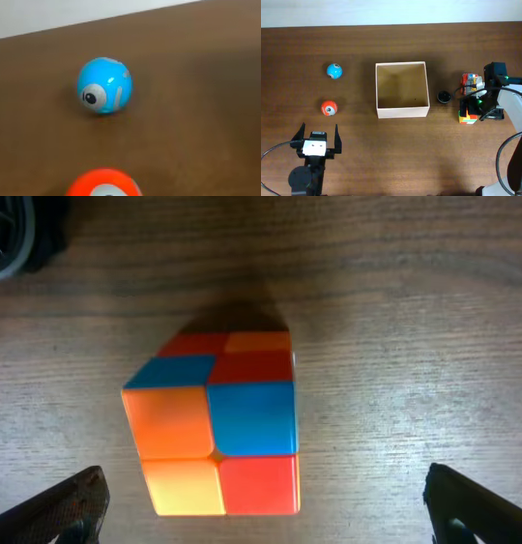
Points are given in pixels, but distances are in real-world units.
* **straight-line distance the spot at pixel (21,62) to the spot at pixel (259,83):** 32.5 cm.
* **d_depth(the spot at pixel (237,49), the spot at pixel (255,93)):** 7.5 cm.
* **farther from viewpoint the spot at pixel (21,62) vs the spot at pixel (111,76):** The spot at pixel (21,62).
